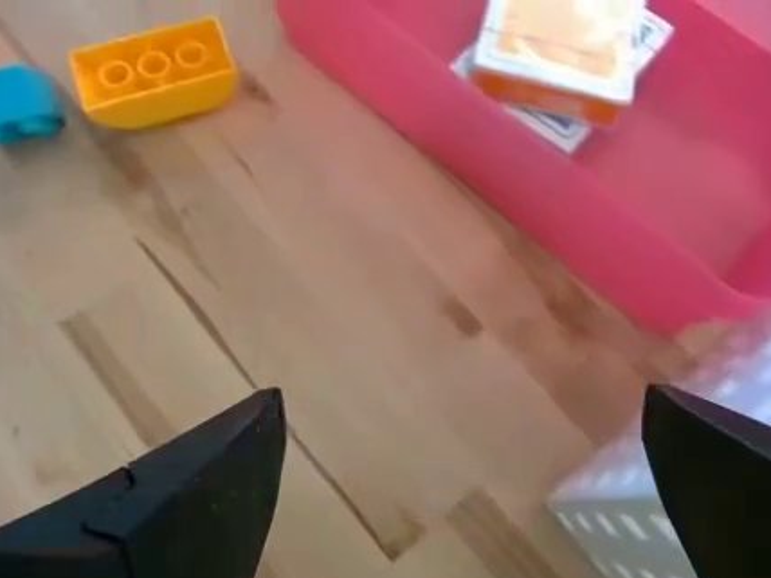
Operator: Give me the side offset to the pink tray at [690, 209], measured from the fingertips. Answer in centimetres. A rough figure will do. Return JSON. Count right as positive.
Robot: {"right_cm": 11}
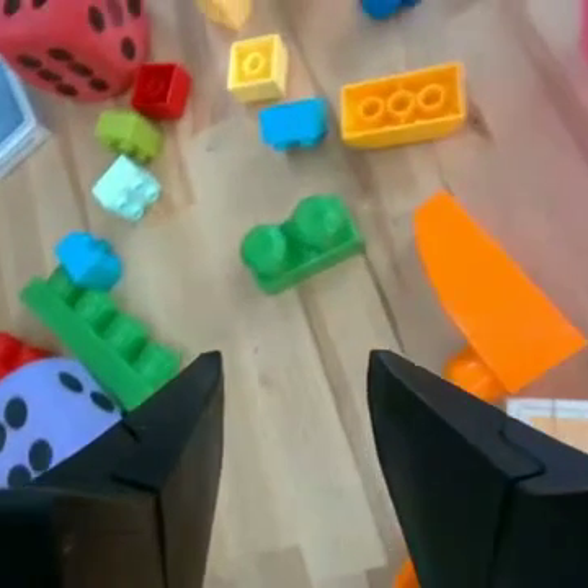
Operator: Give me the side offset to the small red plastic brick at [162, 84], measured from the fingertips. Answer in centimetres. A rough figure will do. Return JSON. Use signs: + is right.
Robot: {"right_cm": -7}
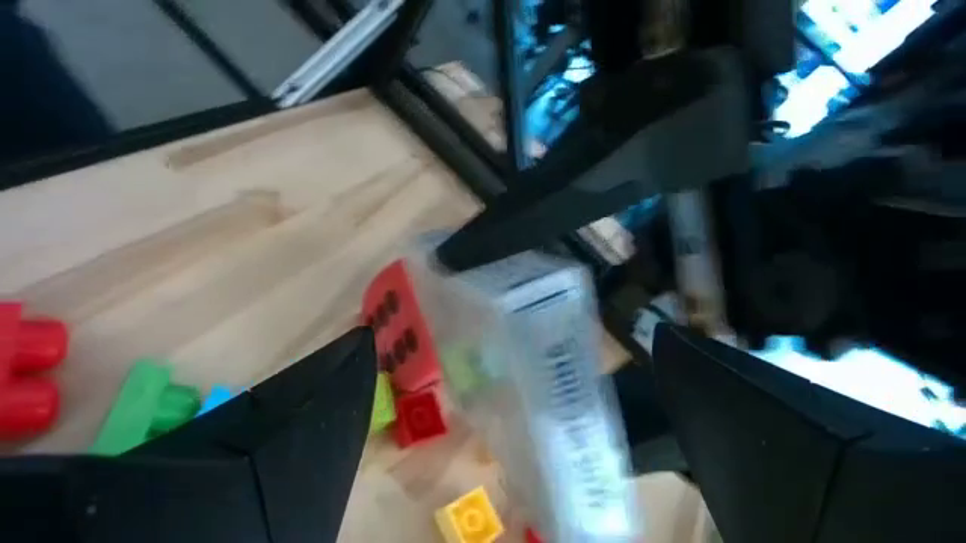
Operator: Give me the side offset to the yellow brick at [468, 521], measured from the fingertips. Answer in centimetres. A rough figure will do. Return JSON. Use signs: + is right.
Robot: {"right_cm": -2}
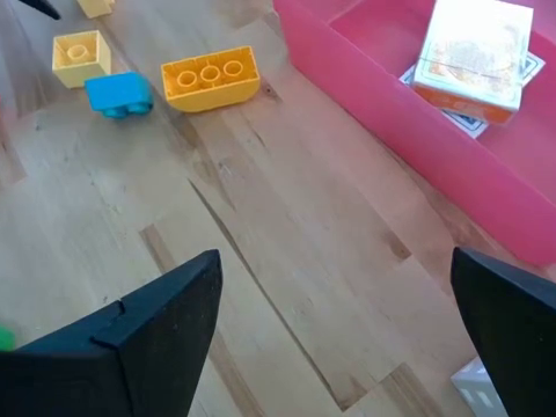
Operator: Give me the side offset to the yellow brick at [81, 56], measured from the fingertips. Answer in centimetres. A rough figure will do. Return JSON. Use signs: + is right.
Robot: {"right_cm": -17}
